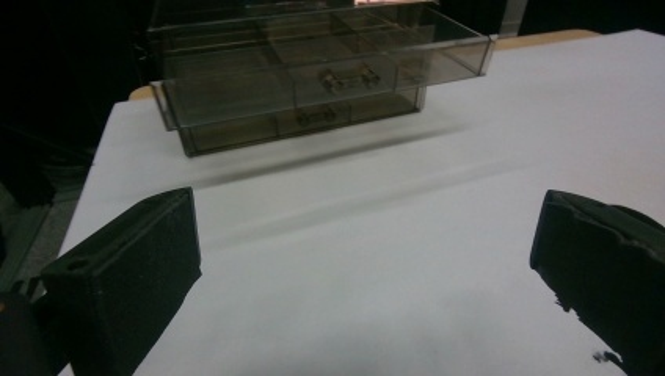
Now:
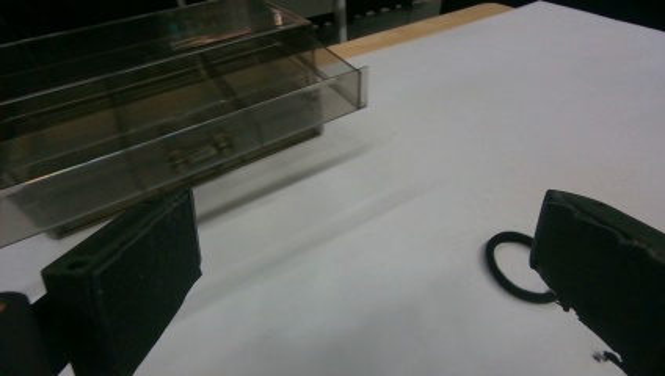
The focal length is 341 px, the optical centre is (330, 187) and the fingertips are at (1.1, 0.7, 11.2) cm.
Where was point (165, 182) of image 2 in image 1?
[315, 103]
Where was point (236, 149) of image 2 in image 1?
[379, 84]
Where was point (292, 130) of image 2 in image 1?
[417, 84]
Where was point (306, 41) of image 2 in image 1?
[429, 15]
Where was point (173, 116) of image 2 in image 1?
[320, 56]
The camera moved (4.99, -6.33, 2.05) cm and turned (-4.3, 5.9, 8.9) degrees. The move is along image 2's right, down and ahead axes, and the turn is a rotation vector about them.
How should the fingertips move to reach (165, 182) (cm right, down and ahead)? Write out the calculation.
In image 1: (315, 103)
Lens distortion: small
Corrected for the turn = (315, 103) rotated by (4.3, -5.9, -8.9) degrees = (264, 80)
Parallax in y = 80 - 182 = -102 px
Pixels from centre = 80 - 187 = -107 px
Depth = (focal length × move down - pixels from centre × move ahead) / parallax = (341 × (-6.33) - (-107) × 2.05) / (-102) = (-2158.53 - (-219.35)) / (-102) = -1939.18 / (-102) = 19.0 cm
Right of the camera = (x - centre x) × depth / focal length = (165 - 330) × 19.0 / 341 = -9.2 cm
Down from the camera = (y - centre y) × depth / focal length = (182 - 187) × 19.0 / 341 = -0.3 cm
From the fingertips = (right, down, depth) - fingertips = (-9.2, -0.3, 19.0) - (1.1, 0.7, 11.2) = (-10.3, -1.0, 7.8) cm
Would closing now pinch that exact spot? no
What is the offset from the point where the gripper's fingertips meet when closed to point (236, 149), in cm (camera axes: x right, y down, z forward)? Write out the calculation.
In image 1: (379, 84)
Lens distortion: small
Corrected for the turn = (379, 84) rotated by (4.3, -5.9, -8.9) degrees = (326, 53)
Parallax in y = 53 - 149 = -96 px
Pixels from centre = 53 - 187 = -134 px
Depth = (focal length × move down - pixels from centre × move ahead) / parallax = (341 × (-6.33) - (-134) × 2.05) / (-96) = (-2158.53 - (-274.7)) / (-96) = -1883.83 / (-96) = 19.6 cm
Right of the camera = (x - centre x) × depth / focal length = (236 - 330) × 19.6 / 341 = -5.4 cm
Down from the camera = (y - centre y) × depth / focal length = (149 - 187) × 19.6 / 341 = -2.2 cm
From the fingertips = (right, down, depth) - fingertips = (-5.4, -2.2, 19.6) - (1.1, 0.7, 11.2) = (-6.5, -2.9, 8.4) cm
Would closing now pinch that exact spot? no
